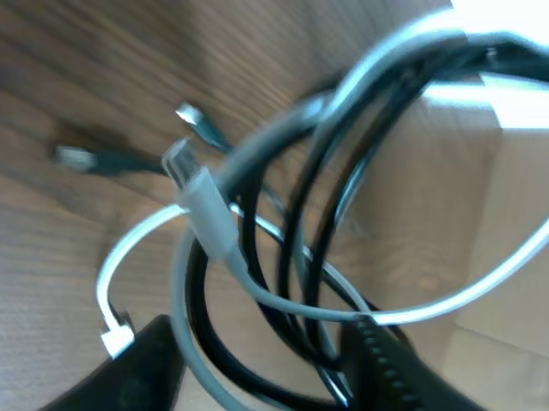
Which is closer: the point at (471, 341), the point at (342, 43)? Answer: the point at (342, 43)
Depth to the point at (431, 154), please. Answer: 19.3 inches
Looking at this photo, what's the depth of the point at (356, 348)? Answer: 3.0 inches
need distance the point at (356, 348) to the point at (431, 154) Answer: 18.3 inches
